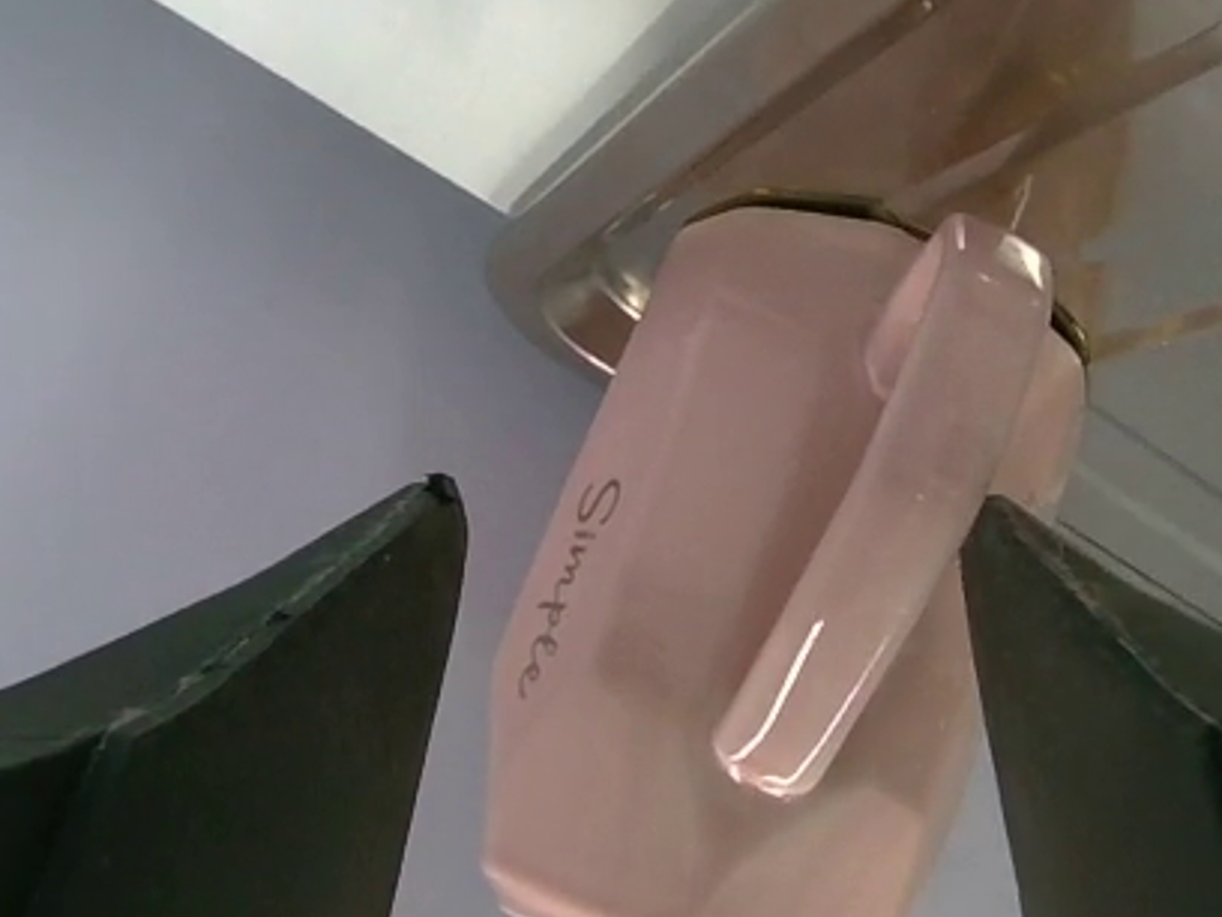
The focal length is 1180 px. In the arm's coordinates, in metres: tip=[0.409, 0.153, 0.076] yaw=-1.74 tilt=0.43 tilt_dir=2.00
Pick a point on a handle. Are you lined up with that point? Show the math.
Handle: at (953, 343)
Where the gripper would land: (858, 159)
Gap right in the image ≈ 0.021 m
Gap up in the image ≈ 0.018 m (measured in the arm's xy plane; from this camera angle, the point appears below the landing spot)
Image right, in the arm's axes = (cos(yaw), sin(yaw)) = (cos(-1.74), sin(-1.74)) = (-0.168, -0.986)
Image up, in the arm's axes = (-sin(yaw), cos(yaw)) = (0.986, -0.168)
Move = gap right × image right + gap up × image up = 0.021 × (-0.168, -0.986) + 0.018 × (0.986, -0.168) = (0.014, -0.024) m
New position = tip + move = (0.409, 0.153) + (0.014, -0.024) = (0.423, 0.129) m
Length of the move = √(0.014² + (-0.024)²) = 0.028 m
Lined up (within 0.02 m)? 0.028 ≥ 0.02, so no
